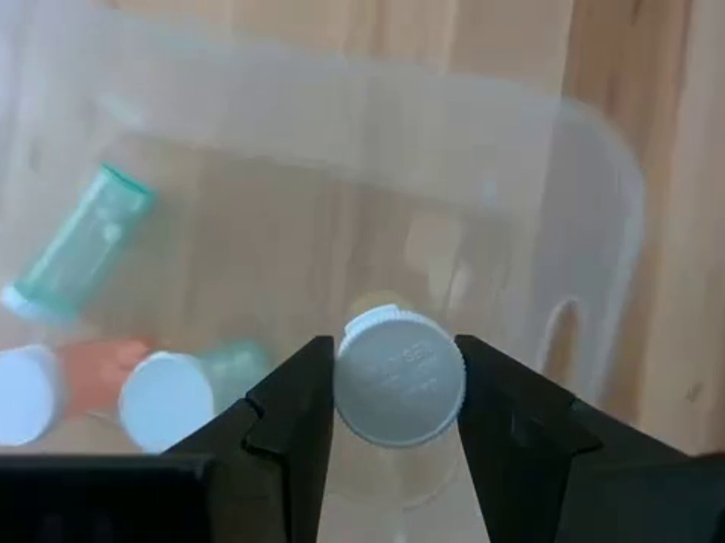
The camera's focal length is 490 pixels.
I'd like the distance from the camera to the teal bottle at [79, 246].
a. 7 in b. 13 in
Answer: a. 7 in
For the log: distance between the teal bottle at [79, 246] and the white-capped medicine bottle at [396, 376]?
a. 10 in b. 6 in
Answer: b. 6 in
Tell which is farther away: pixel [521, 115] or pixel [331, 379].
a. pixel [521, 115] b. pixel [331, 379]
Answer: a. pixel [521, 115]
